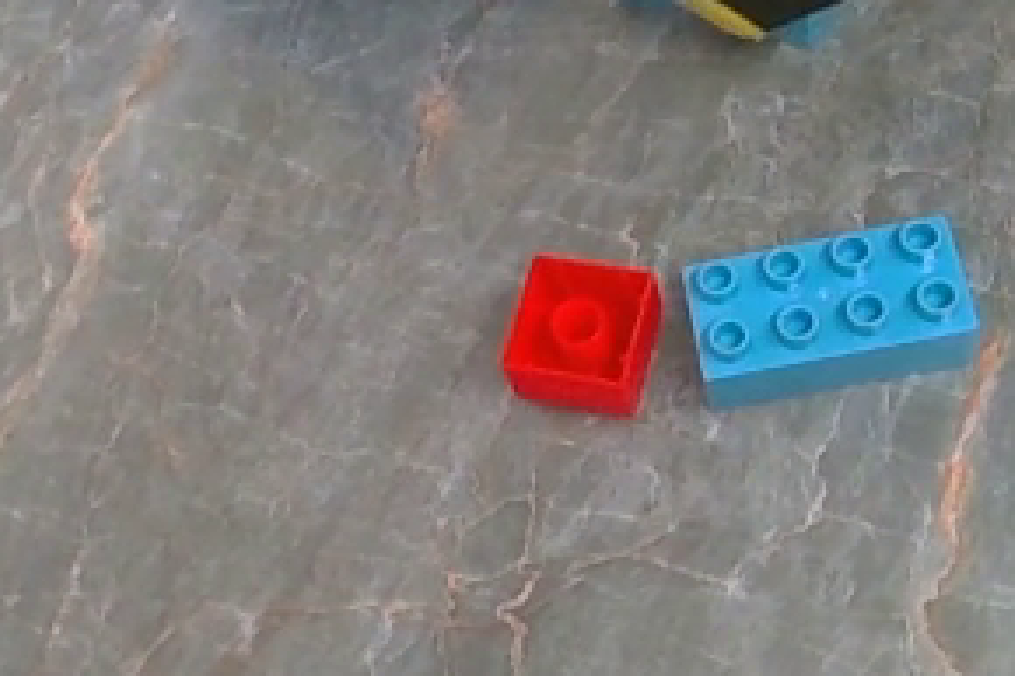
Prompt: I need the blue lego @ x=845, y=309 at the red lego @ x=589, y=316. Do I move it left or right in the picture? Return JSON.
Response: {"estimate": "left"}

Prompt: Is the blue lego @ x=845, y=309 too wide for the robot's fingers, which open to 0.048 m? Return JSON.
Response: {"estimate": false}

